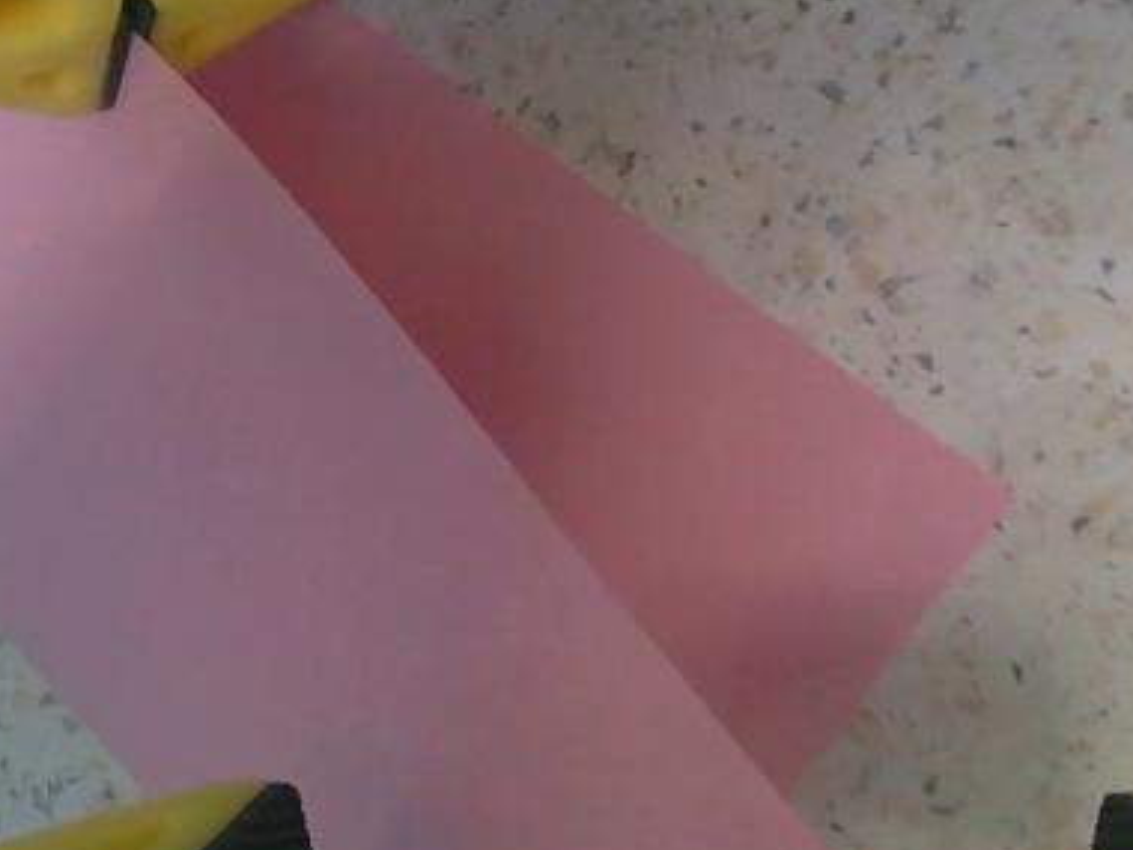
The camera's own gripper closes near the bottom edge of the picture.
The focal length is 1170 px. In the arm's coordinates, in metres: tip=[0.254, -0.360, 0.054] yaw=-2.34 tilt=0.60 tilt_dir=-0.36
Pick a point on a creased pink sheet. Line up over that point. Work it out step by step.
Creased pink sheet: pixel (773, 520)
Where the gripper would land: (770, 767)
Offset right in the image ≈ -0.003 m
Offset up in the image ≈ 0.025 m
Image right, in the arm's axes = (cos(yaw), sin(yaw)) = (cos(-2.34), sin(-2.34)) = (-0.696, -0.718)
Image up, in the arm's axes = (-sin(yaw), cos(yaw)) = (0.718, -0.696)
Move = offset right · image right + offset up · image up = -0.003 · (-0.696, -0.718) + 0.025 · (0.718, -0.696) = (0.020, -0.015) m
Target = tip + move = (0.254, -0.360) + (0.020, -0.015) = (0.274, -0.375) m
Length of the move = √(0.020² + (-0.015)²) = 0.025 m
Lined up before the move (within 0.02 m)? 0.025 ≥ 0.02, so no
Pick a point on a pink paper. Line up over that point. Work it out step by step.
Pink paper: pixel (475, 723)
Where the gripper would land: (770, 767)
Offset right in the image ≈ -0.032 m
Offset up in the image ≈ 0.003 m
Image right, in the arm's axes = (cos(yaw), sin(yaw)) = (cos(-2.34), sin(-2.34)) = (-0.696, -0.718)
Image up, in the arm's axes = (-sin(yaw), cos(yaw)) = (0.718, -0.696)
Move = offset right · image right + offset up · image up = -0.032 · (-0.696, -0.718) + 0.003 · (0.718, -0.696) = (0.024, 0.021) m
Target = tip + move = (0.254, -0.360) + (0.024, 0.021) = (0.278, -0.339) m
Length of the move = √(0.024² + 0.021²) = 0.032 m
Lined up before the move (within 0.02 m)? 0.032 ≥ 0.02, so no
